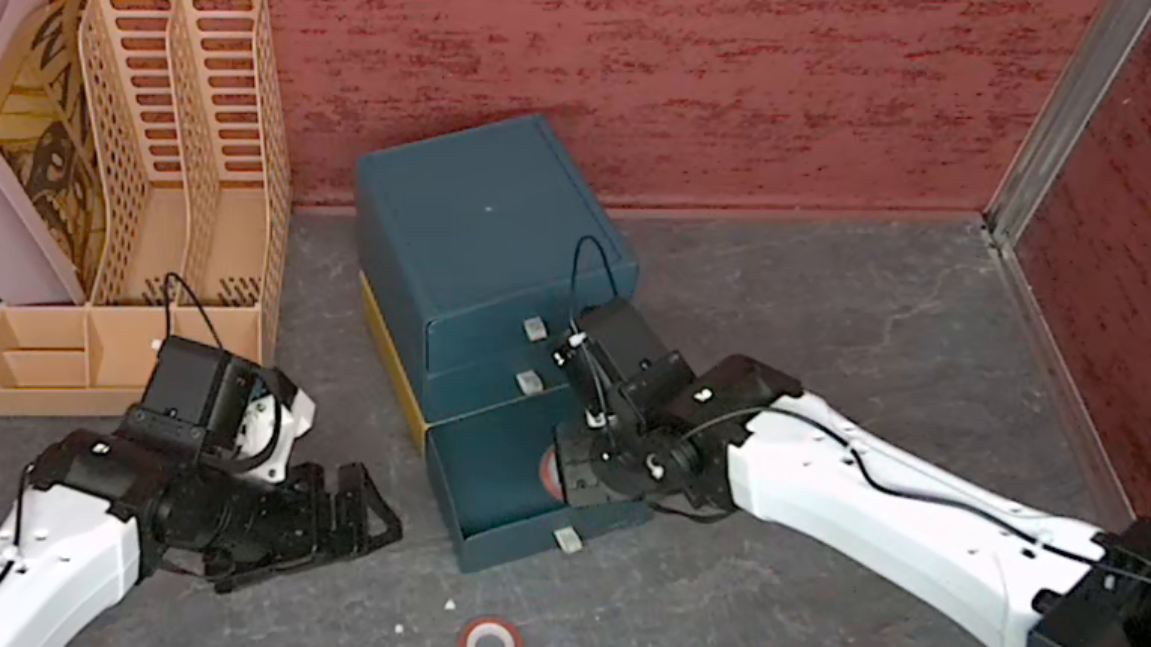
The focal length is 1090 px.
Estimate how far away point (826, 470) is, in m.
0.567
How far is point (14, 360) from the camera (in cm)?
103.8
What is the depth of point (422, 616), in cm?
93.4
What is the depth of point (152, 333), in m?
1.039
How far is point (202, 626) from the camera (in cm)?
93.1
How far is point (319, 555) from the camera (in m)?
0.720
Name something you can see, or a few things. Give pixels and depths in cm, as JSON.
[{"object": "teal drawer cabinet", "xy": [477, 249], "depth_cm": 90.4}, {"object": "beige plastic file organizer", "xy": [169, 233], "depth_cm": 119.3}]
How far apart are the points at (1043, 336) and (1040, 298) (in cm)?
4.8
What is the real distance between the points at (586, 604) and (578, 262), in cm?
37.7
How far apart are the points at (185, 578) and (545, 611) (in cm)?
34.7
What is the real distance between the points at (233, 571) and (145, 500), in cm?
15.9
